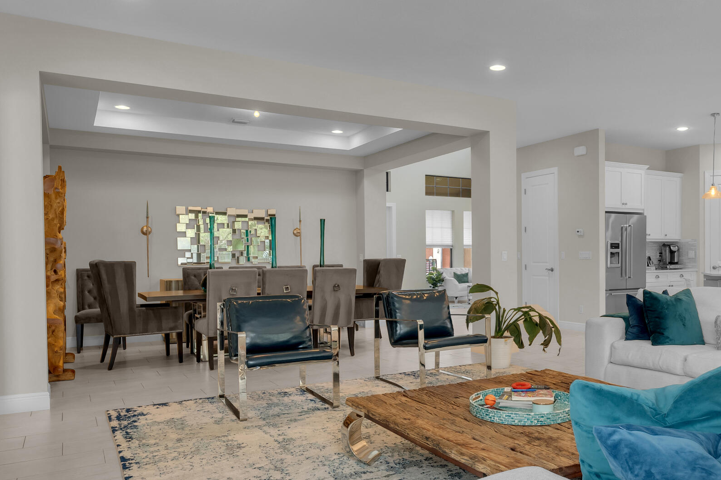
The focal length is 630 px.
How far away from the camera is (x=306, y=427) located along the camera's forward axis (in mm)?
3922

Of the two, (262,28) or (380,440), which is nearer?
(380,440)

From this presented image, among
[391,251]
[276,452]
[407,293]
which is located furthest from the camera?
[391,251]

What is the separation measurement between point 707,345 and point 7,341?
4758mm

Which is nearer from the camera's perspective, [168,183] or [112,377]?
[112,377]

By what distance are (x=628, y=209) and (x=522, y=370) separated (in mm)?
3638

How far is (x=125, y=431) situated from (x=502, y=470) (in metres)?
2.77

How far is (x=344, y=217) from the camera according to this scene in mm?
10010

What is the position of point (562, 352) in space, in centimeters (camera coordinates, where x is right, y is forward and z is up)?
(222, 657, -124)

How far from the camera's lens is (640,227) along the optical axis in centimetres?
796

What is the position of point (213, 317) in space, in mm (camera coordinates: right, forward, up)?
(-1206, 5621, -674)

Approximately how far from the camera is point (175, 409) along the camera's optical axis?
4.54 meters

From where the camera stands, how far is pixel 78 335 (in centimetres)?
768

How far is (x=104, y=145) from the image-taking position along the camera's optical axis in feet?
27.5

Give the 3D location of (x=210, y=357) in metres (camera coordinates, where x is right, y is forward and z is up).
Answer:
(-1.33, 6.09, -1.10)

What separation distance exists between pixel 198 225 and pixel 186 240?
26 centimetres

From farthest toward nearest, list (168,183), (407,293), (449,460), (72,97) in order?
(168,183) → (72,97) → (407,293) → (449,460)

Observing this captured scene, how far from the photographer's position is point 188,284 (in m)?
8.22

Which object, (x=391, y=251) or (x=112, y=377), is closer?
(x=112, y=377)

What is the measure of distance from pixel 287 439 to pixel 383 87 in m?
3.33

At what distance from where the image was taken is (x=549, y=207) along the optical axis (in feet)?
27.5

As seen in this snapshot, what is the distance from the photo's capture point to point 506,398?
9.26 feet

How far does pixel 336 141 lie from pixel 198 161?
6.22ft
